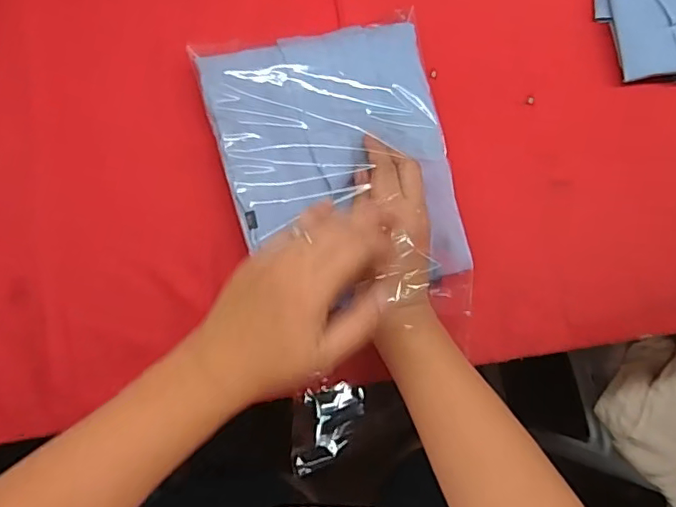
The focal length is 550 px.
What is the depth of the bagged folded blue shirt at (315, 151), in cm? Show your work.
Edge pixels: (373, 25), (433, 280)
Real span ≈ 23.9 cm
Span in pixels = sqrt((433 - 373)^2 + (280 - 25)^2) = 262 px
Distance = focal length * real span / span in pixels = 550 * 23.9 / 262 = 50.2 cm
